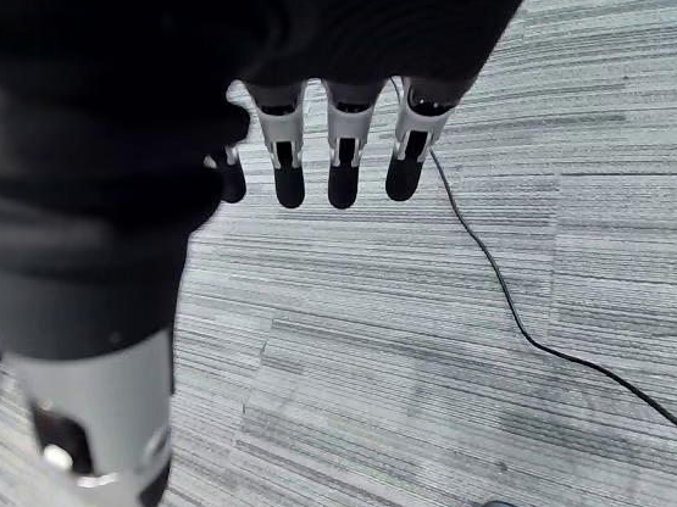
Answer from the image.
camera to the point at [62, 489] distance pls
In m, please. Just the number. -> 0.693
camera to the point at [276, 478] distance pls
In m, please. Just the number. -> 0.549
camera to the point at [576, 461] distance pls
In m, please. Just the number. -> 0.429
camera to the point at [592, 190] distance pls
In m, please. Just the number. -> 0.553
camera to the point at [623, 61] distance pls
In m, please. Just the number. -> 0.619
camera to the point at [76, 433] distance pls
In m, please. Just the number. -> 0.062
